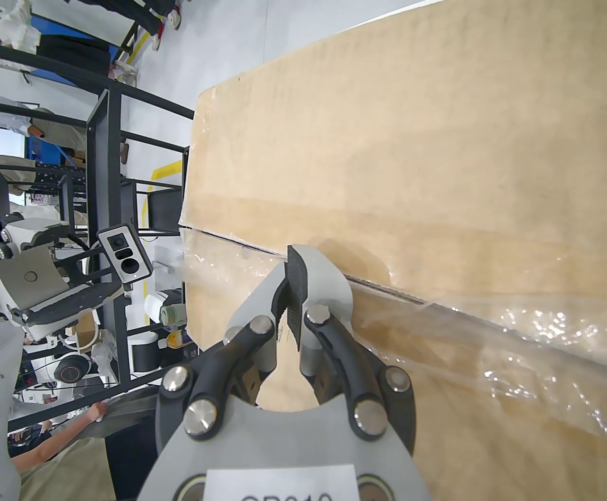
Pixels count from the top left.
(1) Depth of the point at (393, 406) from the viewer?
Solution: Approx. 6.2 cm
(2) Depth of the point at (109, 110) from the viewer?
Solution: Approx. 47.8 cm
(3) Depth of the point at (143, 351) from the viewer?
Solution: Approx. 83.2 cm
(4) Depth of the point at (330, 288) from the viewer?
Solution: Approx. 9.6 cm
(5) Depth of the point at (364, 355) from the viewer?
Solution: Approx. 7.8 cm
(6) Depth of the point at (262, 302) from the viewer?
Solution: Approx. 10.0 cm
